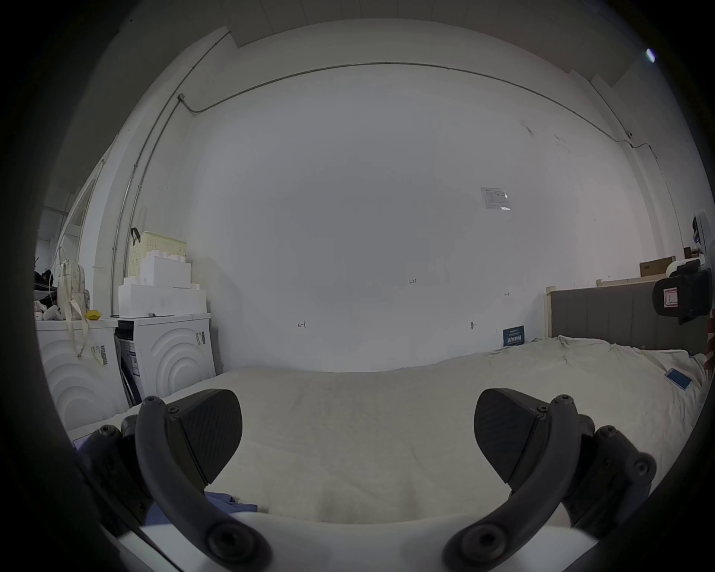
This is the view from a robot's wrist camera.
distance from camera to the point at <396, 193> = 46.5 inches
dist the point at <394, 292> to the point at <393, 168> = 31.0 inches
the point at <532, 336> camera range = 41.6 inches
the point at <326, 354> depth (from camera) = 44.9 inches
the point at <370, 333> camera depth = 44.6 inches
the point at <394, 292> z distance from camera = 45.0 inches
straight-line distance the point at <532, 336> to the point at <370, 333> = 42.8 inches
